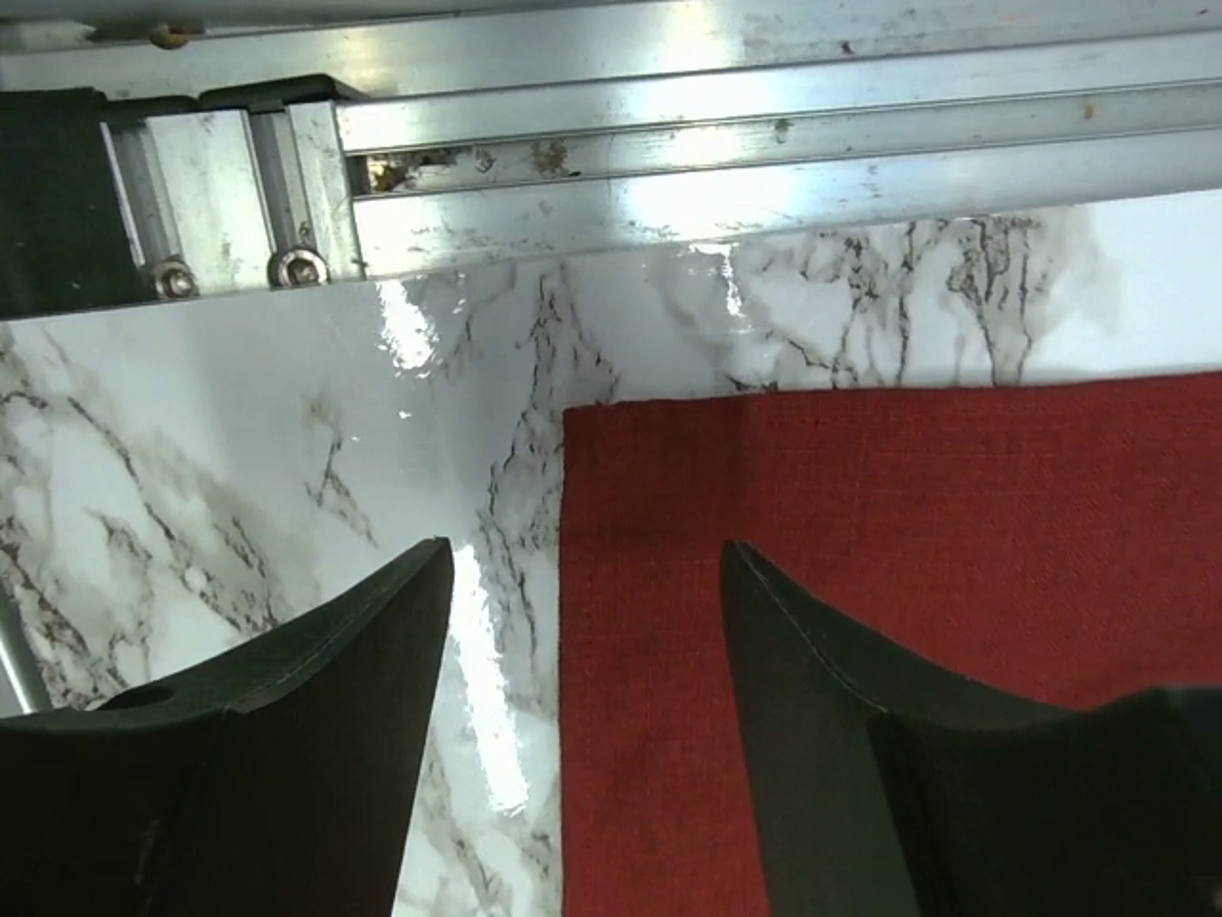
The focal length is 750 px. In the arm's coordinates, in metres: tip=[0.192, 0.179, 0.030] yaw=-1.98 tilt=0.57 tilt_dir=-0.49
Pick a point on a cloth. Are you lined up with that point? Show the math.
Cloth: at (1024, 533)
Going straight down, the gripper lands at: (582, 525)
Error right in the image ≈ 0.101 m
Error up in the image ≈ -0.003 m
Image right, in the arm's axes = (cos(yaw), sin(yaw)) = (cos(-1.98), sin(-1.98)) = (-0.398, -0.917)
Image up, in the arm's axes = (-sin(yaw), cos(yaw)) = (0.917, -0.398)
Move = error right × image right + error up × image up = 0.101 × (-0.398, -0.917) + (-0.003) × (0.917, -0.398) = (-0.043, -0.091) m
Target = tip + move = (0.192, 0.179) + (-0.043, -0.091) = (0.149, 0.088) m
Length of the move = √((-0.043)² + (-0.091)²) = 0.101 m
Lined up (within 0.02 m)? 0.101 ≥ 0.02, so no
